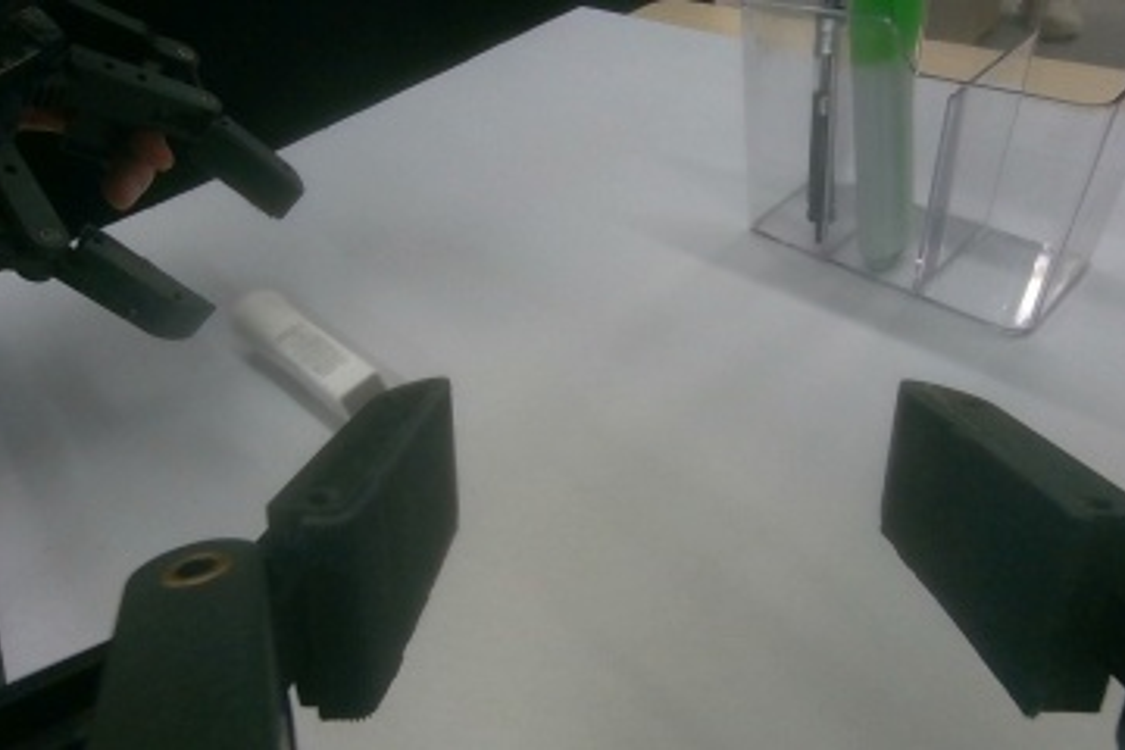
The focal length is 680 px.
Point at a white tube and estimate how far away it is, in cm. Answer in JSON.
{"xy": [304, 351], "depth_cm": 27.0}
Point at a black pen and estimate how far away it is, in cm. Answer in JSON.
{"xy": [823, 107], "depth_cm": 24.7}
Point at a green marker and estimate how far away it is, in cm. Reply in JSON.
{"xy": [882, 129], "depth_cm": 23.3}
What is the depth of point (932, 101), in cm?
21.4
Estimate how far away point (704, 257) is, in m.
0.307
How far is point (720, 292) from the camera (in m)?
0.288
